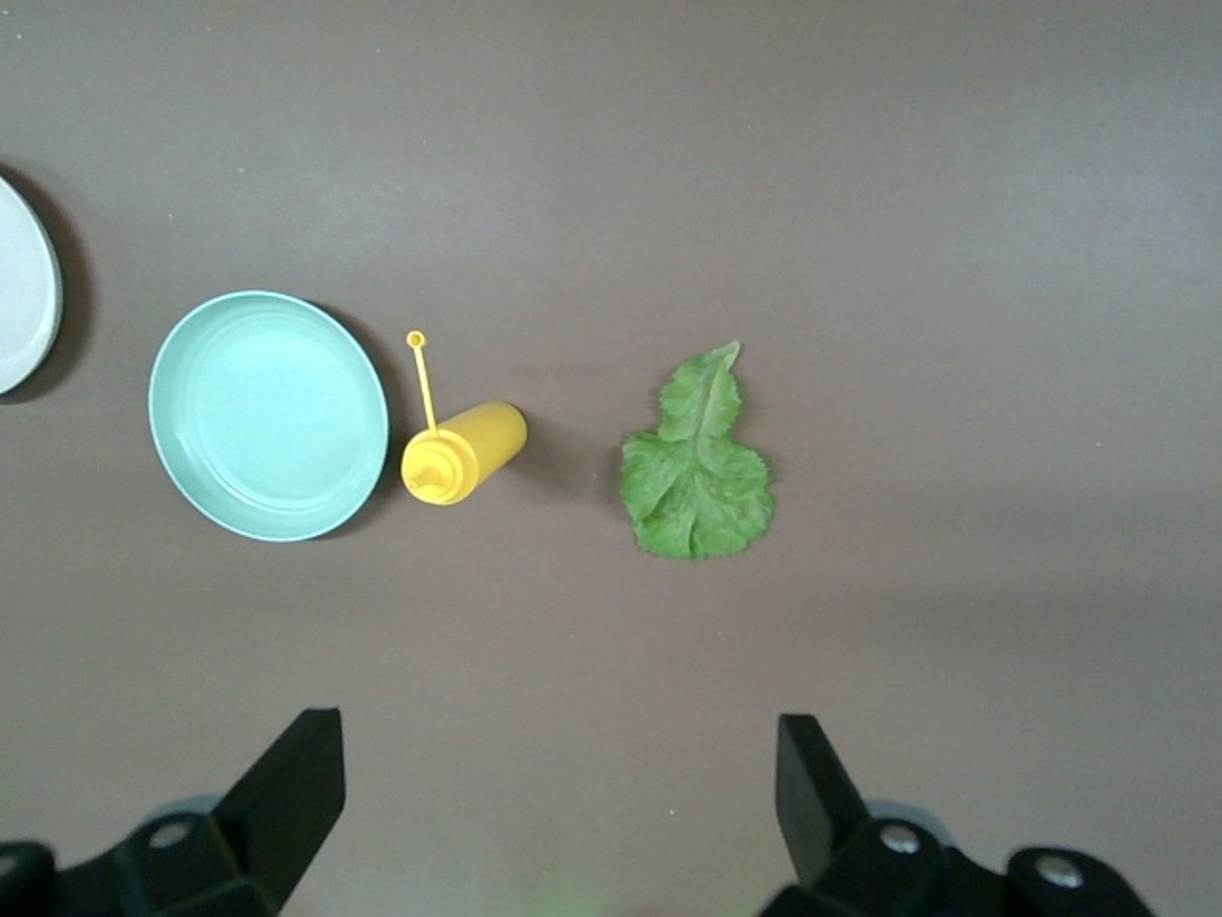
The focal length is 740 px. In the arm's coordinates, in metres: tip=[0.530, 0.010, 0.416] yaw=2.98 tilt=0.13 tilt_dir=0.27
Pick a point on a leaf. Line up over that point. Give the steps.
Leaf: pixel (697, 469)
Going straight down, the gripper lands at: (658, 449)
Offset right in the image ≈ 0.030 m
Offset up in the image ≈ -0.015 m
Image right, in the arm's axes = (cos(yaw), sin(yaw)) = (cos(2.98), sin(2.98)) = (-0.987, 0.161)
Image up, in the arm's axes = (-sin(yaw), cos(yaw)) = (-0.161, -0.987)
Move = offset right * image right + offset up * image up = 0.030 * (-0.987, 0.161) + (-0.015) * (-0.161, -0.987) = (-0.027, 0.020) m
Target = tip + move = (0.530, 0.010) + (-0.027, 0.020) = (0.503, 0.030) m
Distance to move = sqrt((-0.027)^2 + 0.020^2) = 0.034 m
Lined up before moving (within 0.02 m)? 0.034 >= 0.02, so no
